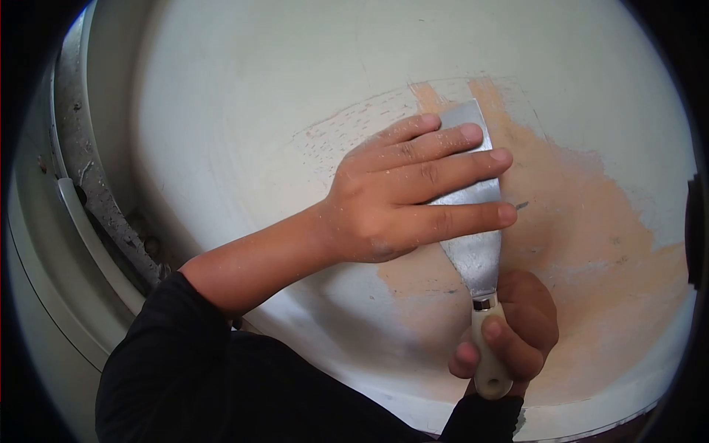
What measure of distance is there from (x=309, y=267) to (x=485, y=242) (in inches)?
5.71

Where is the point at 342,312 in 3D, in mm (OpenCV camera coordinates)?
(-26, 160, 427)

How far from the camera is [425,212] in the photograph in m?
0.12

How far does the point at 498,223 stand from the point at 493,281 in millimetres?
39

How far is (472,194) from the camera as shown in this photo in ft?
0.41

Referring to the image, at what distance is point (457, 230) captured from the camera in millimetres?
118

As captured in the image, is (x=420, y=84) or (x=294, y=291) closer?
(x=420, y=84)

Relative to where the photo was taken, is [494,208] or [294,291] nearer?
[494,208]

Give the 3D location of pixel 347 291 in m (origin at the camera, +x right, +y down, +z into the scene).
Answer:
(-0.012, 0.097, 0.354)

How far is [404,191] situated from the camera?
0.412 ft

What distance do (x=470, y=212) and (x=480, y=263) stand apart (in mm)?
35

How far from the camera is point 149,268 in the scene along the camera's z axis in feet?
3.08

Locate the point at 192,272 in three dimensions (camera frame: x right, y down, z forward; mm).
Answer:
(-184, 47, 206)

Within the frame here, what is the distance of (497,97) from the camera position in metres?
0.10

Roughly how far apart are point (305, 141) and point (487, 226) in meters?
0.16

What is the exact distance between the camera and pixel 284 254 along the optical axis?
201mm

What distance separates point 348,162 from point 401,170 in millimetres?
40

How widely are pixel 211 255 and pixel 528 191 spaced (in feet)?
1.02

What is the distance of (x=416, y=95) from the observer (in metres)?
0.13

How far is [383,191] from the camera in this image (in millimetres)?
128
